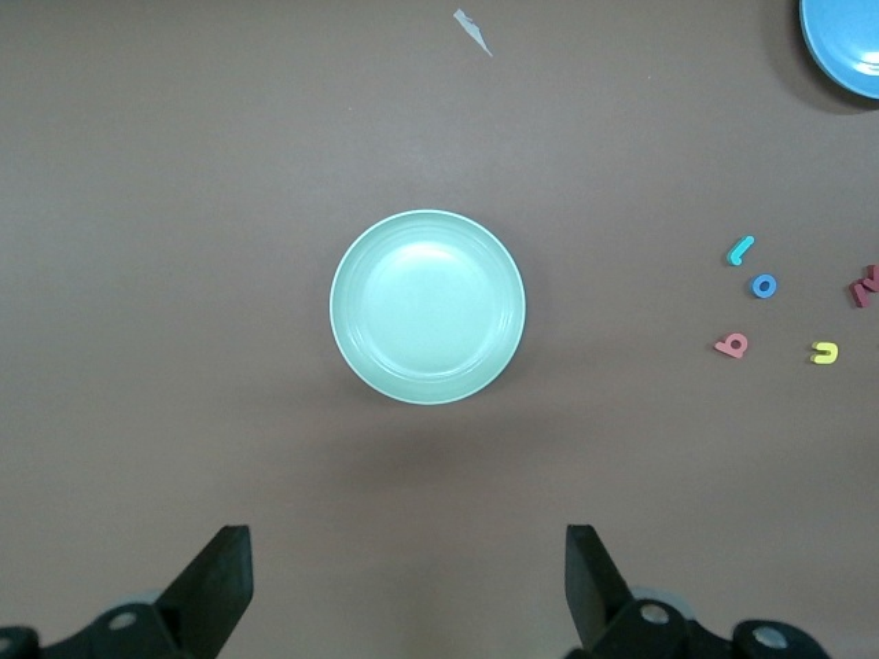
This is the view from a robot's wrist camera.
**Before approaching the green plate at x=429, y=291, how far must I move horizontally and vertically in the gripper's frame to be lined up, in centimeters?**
left by 0.6 cm / up by 7.3 cm

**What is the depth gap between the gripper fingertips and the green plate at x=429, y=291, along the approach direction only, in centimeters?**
40.1 cm

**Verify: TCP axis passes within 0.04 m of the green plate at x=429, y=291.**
no

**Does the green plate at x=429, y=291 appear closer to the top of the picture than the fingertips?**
yes

